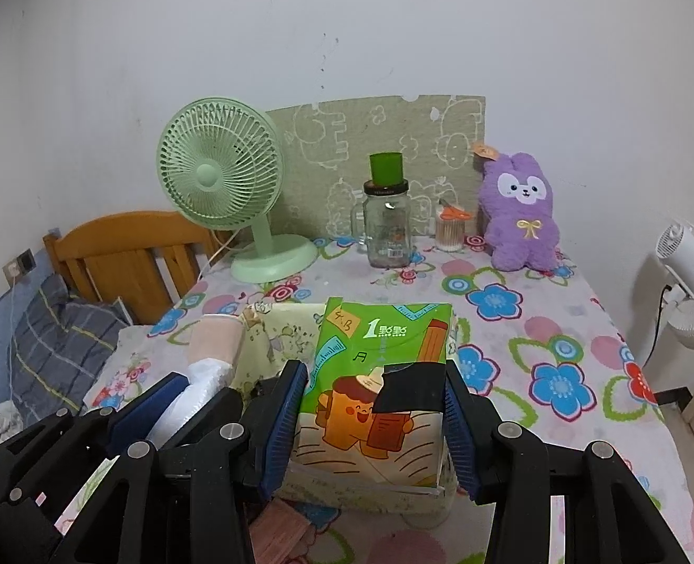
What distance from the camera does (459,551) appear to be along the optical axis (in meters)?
0.166

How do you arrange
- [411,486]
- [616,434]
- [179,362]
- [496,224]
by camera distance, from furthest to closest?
[496,224] → [179,362] → [616,434] → [411,486]

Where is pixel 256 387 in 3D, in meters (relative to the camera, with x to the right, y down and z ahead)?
(-0.085, 0.097, 0.282)

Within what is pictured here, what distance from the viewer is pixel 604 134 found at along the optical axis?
44.4cm

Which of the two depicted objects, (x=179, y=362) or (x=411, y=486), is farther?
(x=179, y=362)

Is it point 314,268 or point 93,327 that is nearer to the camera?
point 314,268

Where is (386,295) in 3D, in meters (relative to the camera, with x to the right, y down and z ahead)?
(0.058, 0.019, 0.474)

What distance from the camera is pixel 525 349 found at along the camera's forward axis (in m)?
0.334

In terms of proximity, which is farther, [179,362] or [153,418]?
[179,362]

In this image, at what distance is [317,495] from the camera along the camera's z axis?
0.200 meters

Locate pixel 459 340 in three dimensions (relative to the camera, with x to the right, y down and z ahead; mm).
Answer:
(135, 71, 368)

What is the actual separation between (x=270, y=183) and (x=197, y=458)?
43.3cm

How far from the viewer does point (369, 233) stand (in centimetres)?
52.0

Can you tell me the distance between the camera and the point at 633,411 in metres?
0.218

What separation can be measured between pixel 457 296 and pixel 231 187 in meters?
0.360

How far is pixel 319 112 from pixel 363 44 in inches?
6.31

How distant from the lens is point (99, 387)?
0.454 metres

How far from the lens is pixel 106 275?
0.875 meters

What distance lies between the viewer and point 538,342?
13.33 inches

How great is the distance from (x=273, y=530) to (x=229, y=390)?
6.25 inches

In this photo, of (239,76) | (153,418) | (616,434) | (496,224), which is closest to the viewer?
(153,418)

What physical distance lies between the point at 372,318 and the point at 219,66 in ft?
2.228

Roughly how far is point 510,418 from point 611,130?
60.4 centimetres
